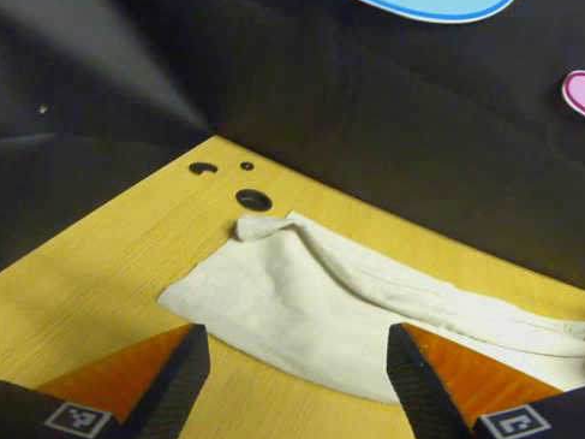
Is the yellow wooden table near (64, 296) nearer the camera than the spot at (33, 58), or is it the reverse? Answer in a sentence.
When the yellow wooden table near (64, 296) and the spot at (33, 58) are compared by distance to the camera, the closer is the yellow wooden table near (64, 296).
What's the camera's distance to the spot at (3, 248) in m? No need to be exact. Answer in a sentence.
From the viewpoint of this photo, the spot at (3, 248) is 0.60 m away.
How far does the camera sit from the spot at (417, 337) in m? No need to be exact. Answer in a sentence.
The range from the camera to the spot at (417, 337) is 0.14 m.
